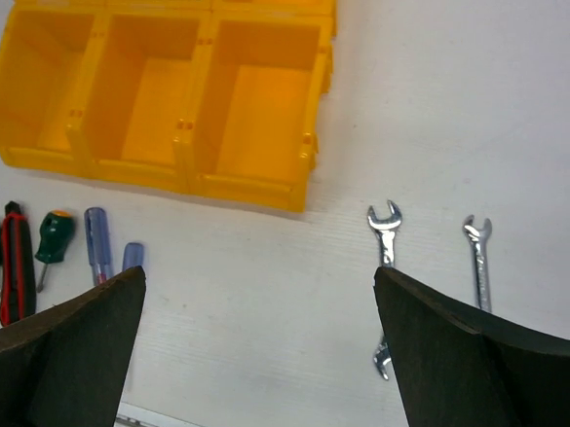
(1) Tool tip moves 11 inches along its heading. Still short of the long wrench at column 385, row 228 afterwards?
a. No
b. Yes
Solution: a. No
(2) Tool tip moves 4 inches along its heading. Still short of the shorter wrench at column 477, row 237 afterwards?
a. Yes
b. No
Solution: a. Yes
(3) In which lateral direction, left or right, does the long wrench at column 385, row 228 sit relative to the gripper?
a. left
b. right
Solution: b. right
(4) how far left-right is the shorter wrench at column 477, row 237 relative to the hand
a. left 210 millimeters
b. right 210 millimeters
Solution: b. right 210 millimeters
